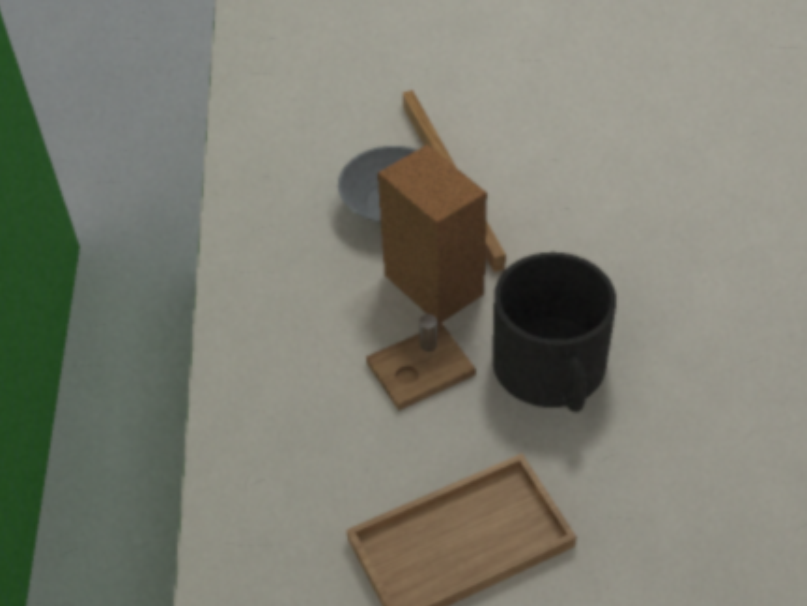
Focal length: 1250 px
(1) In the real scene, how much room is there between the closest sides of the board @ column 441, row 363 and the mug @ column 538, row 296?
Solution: 1.5 cm
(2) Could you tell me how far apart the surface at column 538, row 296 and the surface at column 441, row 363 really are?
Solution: 9.7 cm
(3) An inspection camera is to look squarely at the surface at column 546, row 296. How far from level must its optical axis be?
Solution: 0 degrees
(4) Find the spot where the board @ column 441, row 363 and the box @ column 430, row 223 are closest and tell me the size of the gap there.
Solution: 0.5 cm
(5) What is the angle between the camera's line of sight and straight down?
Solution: 41 degrees
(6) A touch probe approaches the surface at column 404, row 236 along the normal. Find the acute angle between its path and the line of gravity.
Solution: 90 degrees
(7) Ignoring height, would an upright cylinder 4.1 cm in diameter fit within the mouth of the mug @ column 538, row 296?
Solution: Yes
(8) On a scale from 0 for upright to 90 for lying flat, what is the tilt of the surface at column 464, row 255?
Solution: 0 degrees
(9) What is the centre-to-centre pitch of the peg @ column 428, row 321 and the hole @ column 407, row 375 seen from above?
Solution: 3.5 cm
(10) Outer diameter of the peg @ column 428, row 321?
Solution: 1.4 cm
